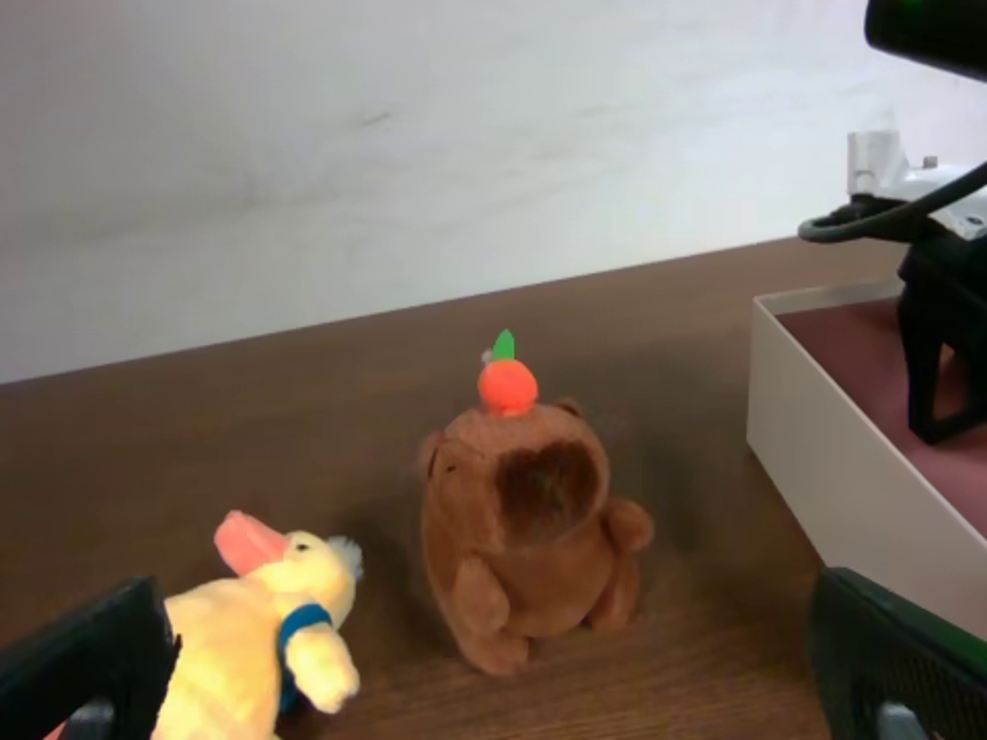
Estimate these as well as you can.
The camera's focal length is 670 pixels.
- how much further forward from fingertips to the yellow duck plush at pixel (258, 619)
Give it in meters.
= 0.121
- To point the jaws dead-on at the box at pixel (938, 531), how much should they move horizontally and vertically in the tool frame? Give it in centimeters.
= right 14.2 and down 6.6
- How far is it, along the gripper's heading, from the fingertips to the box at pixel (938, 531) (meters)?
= 0.097
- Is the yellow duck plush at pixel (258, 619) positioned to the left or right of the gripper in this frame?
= left
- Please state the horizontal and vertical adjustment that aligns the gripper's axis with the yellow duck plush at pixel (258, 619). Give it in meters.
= left 0.093 and down 0.130
